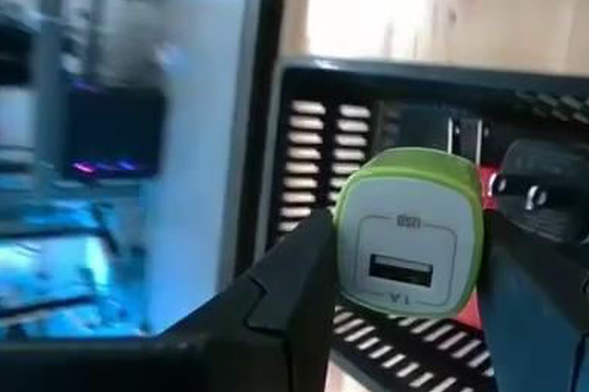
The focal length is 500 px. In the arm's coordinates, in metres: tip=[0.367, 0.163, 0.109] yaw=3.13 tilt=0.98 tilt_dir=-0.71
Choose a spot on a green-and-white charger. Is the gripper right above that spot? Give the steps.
Green-and-white charger: pixel (409, 239)
Where the gripper would land: (408, 241)
Error right in the picture ≈ 0.012 m
Error up in the picture ≈ -0.001 m
Picture right, in the arm's axes = (cos(yaw), sin(yaw)) = (cos(3.13), sin(3.13)) = (-1.000, 0.012)
Picture up, in the arm's axes = (-sin(yaw), cos(yaw)) = (-0.012, -1.000)
Move = error right × picture right + error up × picture up = 0.012 × (-1.000, 0.012) + (-0.001) × (-0.012, -1.000) = (-0.012, 0.001) m
Target = tip + move = (0.367, 0.163) + (-0.012, 0.001) = (0.355, 0.164) m
Length of the move = √((-0.012)² + 0.001²) = 0.012 m
Lined up (within 0.02 m)? 0.012 < 0.02, so yes
